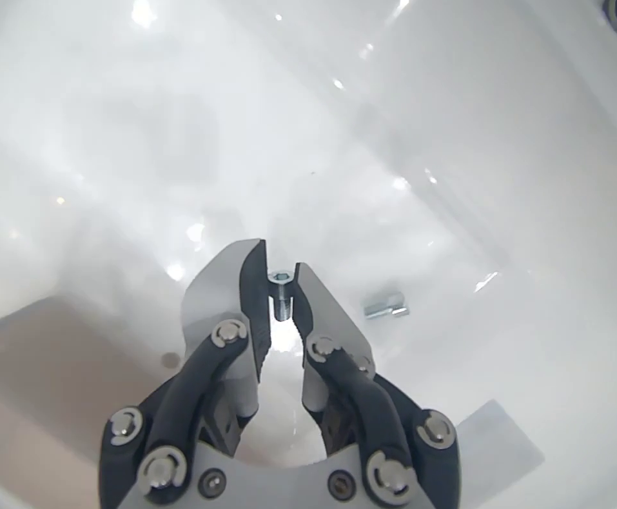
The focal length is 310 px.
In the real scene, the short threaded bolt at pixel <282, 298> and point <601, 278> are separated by 180 millimeters, point to point.
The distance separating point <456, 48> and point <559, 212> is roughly 95 millimeters.
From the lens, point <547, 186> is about 163 millimeters away.
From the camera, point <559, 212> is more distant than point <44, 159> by 30 millimeters.
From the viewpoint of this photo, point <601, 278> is 179 millimeters away.
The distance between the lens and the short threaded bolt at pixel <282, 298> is 126 millimeters.
